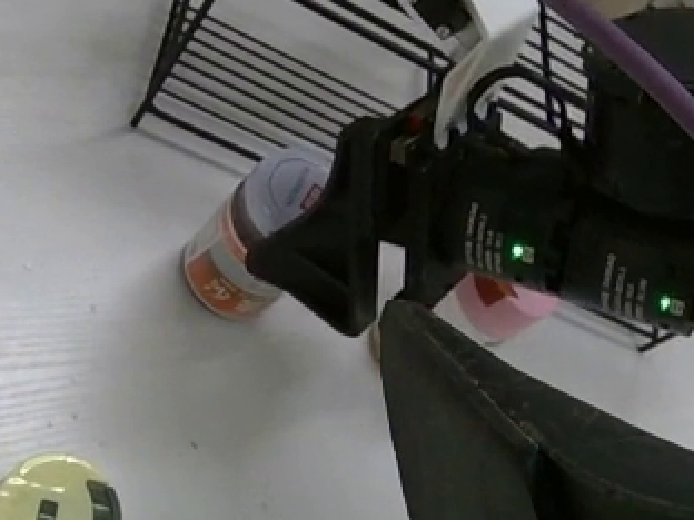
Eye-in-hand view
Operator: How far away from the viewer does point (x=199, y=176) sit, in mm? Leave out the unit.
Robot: 540
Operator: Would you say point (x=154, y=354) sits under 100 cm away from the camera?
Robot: Yes.
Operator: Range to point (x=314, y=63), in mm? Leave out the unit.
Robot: 655
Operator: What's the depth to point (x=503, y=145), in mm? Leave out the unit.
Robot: 386
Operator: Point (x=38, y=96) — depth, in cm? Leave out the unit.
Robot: 50
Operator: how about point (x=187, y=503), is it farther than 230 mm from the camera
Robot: Yes.
